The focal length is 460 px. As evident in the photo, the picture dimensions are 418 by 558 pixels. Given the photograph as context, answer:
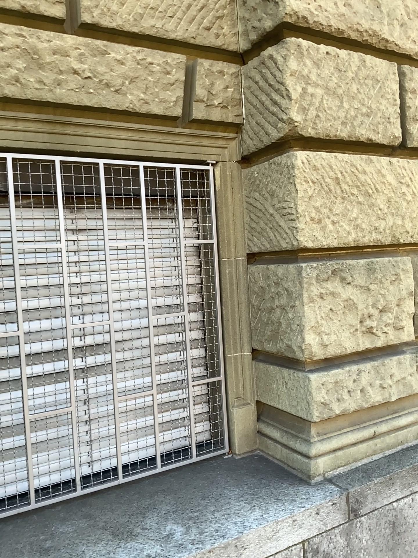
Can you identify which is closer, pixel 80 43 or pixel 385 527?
pixel 80 43

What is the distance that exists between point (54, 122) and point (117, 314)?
929mm

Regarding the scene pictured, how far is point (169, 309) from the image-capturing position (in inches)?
95.0

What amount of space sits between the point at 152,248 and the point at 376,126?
1.29m

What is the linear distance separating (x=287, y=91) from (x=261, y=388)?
56.5 inches

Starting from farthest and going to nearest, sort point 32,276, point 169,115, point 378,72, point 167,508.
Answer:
point 378,72, point 169,115, point 32,276, point 167,508

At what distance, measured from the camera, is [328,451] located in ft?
7.11

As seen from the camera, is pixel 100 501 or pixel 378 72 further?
pixel 378 72

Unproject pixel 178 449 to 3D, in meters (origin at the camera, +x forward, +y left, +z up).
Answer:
(2.38, 0.15, -0.91)

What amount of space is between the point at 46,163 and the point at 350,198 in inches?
56.0

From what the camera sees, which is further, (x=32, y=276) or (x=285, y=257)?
(x=285, y=257)

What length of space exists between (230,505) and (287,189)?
139 centimetres

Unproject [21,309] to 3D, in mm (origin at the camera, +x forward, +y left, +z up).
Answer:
(2049, 827, -162)

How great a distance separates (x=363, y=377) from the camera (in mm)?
2201

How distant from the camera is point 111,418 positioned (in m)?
2.25

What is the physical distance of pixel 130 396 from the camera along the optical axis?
2324 millimetres

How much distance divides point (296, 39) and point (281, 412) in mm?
1800

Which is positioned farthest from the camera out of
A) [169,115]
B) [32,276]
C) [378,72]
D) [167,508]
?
[378,72]

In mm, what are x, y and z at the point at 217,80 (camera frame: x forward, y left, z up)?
(2279, -48, 948)

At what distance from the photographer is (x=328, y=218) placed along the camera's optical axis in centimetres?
216

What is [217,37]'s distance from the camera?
2.28 metres

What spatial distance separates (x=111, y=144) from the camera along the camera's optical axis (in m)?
2.12

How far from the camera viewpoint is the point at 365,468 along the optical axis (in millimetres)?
2158
